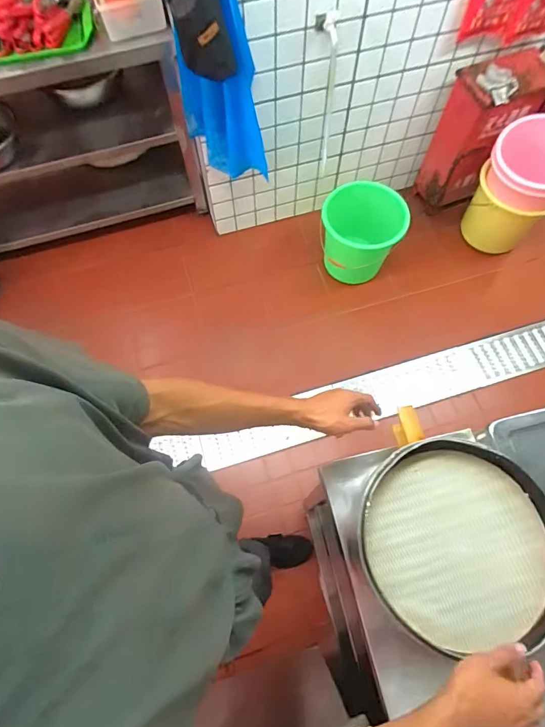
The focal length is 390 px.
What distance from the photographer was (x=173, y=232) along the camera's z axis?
6.024 ft

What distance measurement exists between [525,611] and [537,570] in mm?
59

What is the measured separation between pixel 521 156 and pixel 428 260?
0.489 metres

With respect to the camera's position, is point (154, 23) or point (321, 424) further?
point (154, 23)

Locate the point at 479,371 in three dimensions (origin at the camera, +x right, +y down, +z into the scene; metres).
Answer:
(0.863, 0.034, 1.656)

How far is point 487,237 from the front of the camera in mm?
1728

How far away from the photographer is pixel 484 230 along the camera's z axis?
5.573 ft

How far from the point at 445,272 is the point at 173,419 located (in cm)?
164.6

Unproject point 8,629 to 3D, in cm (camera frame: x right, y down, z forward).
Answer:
(-11.8, 11.9, 17.4)

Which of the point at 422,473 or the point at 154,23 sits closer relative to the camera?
the point at 422,473

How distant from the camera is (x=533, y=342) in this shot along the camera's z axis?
5.628 ft

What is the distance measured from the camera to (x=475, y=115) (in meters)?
1.550

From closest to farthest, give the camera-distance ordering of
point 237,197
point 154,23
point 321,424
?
point 321,424
point 154,23
point 237,197

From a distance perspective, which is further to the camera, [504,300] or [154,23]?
[504,300]

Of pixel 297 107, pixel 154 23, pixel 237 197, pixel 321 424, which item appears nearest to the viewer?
pixel 321 424

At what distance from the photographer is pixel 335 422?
1.876 feet

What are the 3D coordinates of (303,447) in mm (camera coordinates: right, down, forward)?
(119, 327, 1546)

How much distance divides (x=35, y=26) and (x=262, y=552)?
165.2 centimetres

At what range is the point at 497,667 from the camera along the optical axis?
461 millimetres

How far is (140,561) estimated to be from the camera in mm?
280

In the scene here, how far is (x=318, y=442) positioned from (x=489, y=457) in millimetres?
954

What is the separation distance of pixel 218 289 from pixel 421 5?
123.0cm

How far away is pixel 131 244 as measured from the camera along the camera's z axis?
72.21 inches
